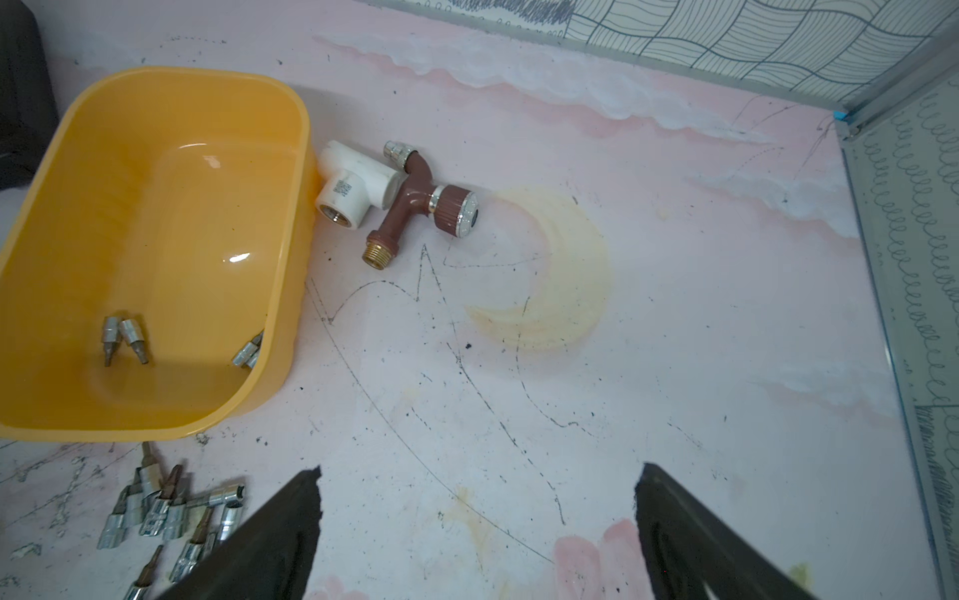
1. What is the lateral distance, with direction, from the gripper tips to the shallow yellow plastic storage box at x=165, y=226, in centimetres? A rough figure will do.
26 centimetres to the left to line up with the shallow yellow plastic storage box at x=165, y=226.
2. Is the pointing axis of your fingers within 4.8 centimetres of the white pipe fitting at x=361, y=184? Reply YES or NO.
NO
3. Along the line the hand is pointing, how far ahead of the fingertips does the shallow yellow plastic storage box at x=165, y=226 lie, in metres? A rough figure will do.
Looks like 0.21 metres.
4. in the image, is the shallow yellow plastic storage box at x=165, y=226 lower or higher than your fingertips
The shallow yellow plastic storage box at x=165, y=226 is higher in the image.
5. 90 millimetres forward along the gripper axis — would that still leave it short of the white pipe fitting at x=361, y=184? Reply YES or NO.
YES
